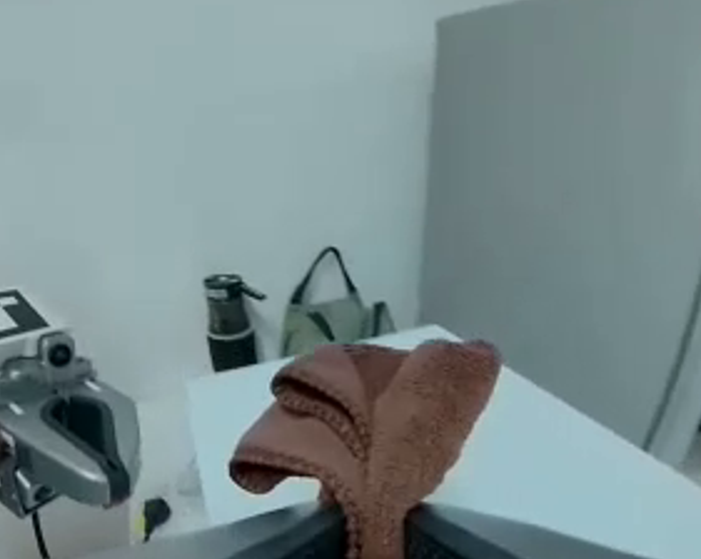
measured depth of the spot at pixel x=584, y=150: 19 inches
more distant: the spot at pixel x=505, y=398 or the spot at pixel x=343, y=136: The spot at pixel x=343, y=136
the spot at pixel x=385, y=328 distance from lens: 29 inches
